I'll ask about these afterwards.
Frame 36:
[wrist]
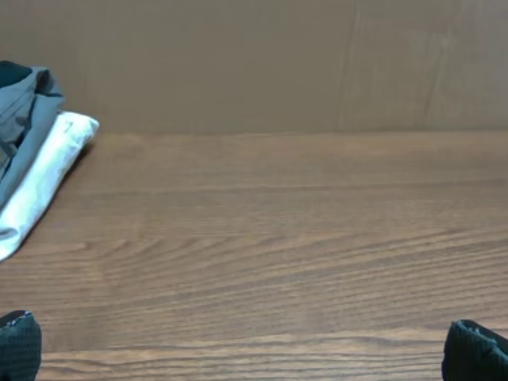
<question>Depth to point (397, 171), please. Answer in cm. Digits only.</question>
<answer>54.4</answer>
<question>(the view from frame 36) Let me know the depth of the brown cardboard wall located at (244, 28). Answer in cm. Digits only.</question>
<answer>55.0</answer>
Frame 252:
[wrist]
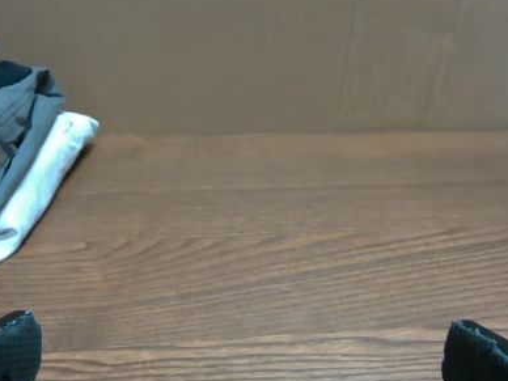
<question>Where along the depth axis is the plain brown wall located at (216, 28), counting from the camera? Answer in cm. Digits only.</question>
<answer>54.4</answer>
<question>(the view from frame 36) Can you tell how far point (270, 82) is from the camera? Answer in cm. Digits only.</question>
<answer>59.4</answer>
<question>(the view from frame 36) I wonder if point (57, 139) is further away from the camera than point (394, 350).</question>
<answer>Yes</answer>
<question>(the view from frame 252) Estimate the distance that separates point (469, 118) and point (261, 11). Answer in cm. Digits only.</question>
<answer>37.5</answer>
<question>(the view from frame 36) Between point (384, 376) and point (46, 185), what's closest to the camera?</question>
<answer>point (384, 376)</answer>
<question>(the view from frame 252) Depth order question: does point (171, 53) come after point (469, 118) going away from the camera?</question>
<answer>No</answer>
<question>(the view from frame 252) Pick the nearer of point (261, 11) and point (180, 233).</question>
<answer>point (180, 233)</answer>
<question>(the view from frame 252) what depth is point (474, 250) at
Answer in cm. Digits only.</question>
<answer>40.8</answer>
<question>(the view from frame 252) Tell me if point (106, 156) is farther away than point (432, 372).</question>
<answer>Yes</answer>
